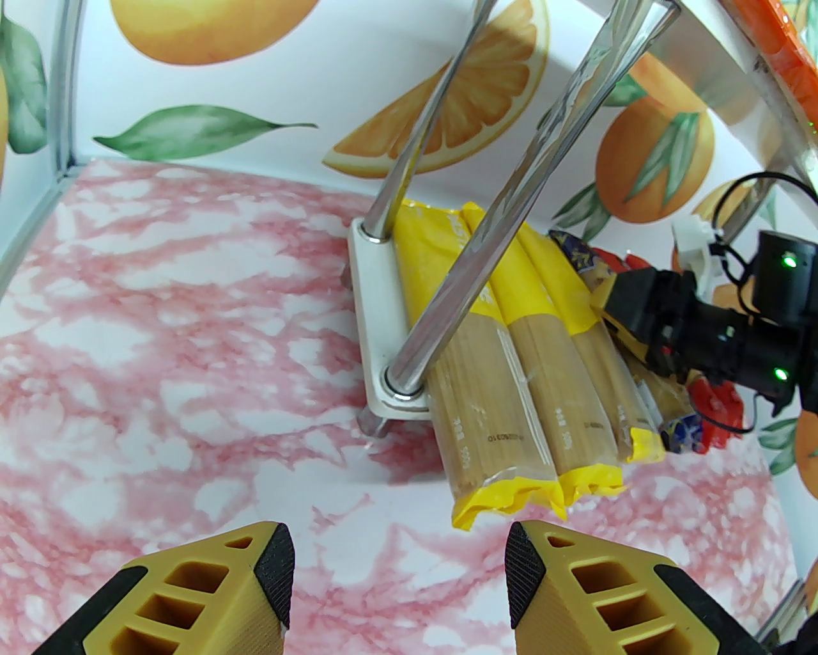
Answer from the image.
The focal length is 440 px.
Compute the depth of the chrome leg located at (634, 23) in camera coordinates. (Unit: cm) about 10.1 cm
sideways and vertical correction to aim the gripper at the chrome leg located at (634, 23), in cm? 9.1 cm right, 13.2 cm up
